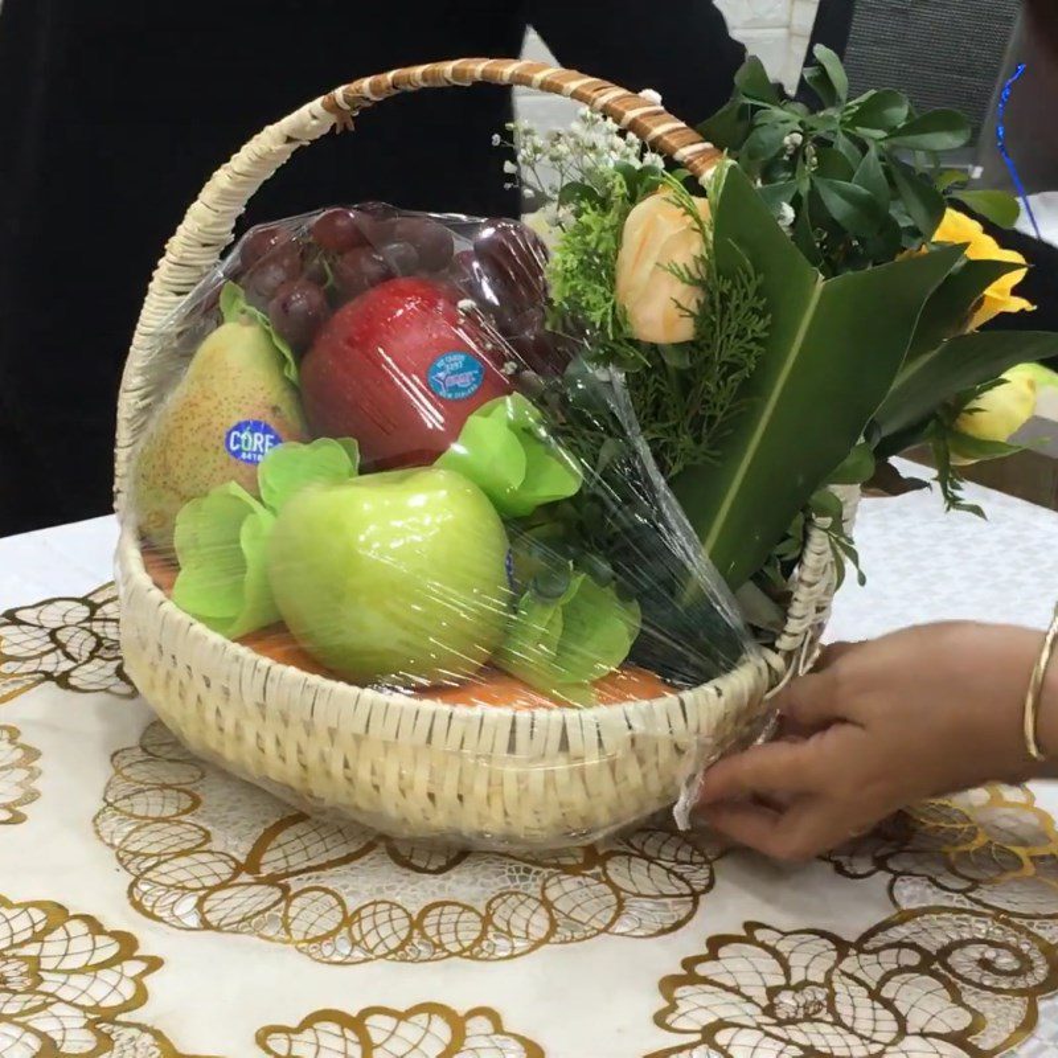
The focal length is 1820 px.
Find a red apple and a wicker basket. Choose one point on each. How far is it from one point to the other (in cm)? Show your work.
Red apple: pixel (400, 373), depth ≈ 65.3 cm
Wicker basket: pixel (401, 732), depth ≈ 59.9 cm
Gap across the image ≈ 12.3 cm
Depth gap = 65.3 - 59.9 = 5.4 cm
Total distance = sqrt(gap across the image^2 + depth gap^2) = sqrt(12.3^2 + 5.4^2) = 13.4 cm
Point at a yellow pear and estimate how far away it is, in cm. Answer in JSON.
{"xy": [214, 426], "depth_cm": 67.5}
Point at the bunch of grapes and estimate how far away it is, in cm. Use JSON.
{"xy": [394, 253], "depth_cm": 69.3}
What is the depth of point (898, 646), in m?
0.609
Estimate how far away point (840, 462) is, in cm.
61.6
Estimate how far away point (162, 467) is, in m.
0.691
